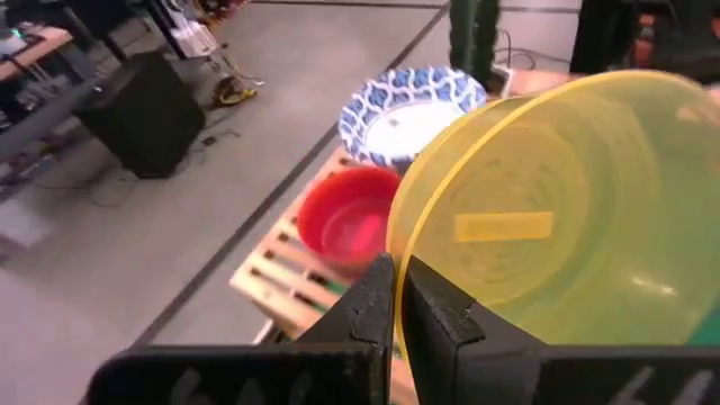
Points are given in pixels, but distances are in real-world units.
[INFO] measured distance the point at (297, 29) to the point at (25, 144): 2.35 metres
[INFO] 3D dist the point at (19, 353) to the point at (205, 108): 1.95 metres
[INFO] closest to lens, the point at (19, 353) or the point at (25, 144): The point at (19, 353)
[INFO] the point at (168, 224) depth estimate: 2.15 metres
